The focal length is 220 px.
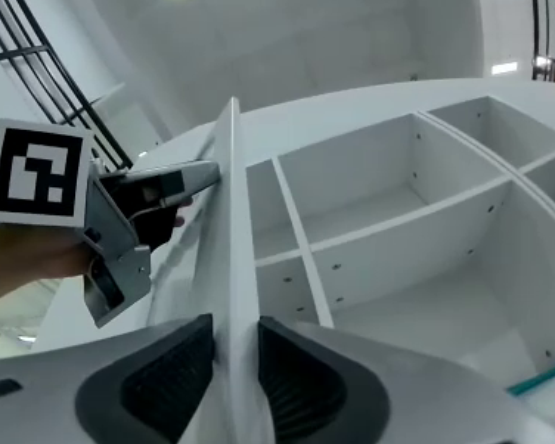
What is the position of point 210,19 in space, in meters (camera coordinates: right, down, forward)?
(-1.070, -3.754, 3.104)

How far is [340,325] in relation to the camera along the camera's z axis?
477mm

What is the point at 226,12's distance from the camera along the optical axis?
121.49 inches

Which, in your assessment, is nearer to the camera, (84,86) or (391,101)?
(391,101)

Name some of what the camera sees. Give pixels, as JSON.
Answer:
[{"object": "thin white cabinet door", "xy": [231, 196]}]

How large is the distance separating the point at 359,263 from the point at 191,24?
4855 mm

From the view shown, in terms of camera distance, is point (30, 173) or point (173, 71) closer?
point (30, 173)

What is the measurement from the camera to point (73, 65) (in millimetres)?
1802

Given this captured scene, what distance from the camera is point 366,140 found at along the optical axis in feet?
1.884

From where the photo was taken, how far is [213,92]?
406.9 centimetres

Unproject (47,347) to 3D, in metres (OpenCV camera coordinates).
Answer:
(-0.994, 0.598, 0.606)

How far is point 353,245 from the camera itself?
34.3cm

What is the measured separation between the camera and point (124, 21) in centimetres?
234.4

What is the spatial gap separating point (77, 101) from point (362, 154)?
282.5 centimetres

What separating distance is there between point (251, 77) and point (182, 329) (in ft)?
16.325

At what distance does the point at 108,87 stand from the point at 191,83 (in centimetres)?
174.9

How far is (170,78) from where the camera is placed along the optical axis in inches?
141.92

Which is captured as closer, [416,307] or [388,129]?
[416,307]
